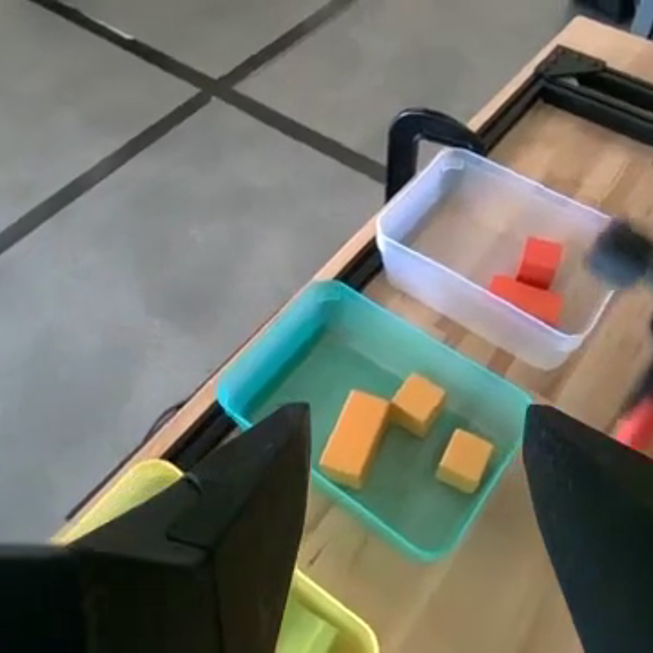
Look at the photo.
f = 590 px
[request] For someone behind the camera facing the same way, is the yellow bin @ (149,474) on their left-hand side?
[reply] Yes
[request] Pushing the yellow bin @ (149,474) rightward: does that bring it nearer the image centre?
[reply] Yes
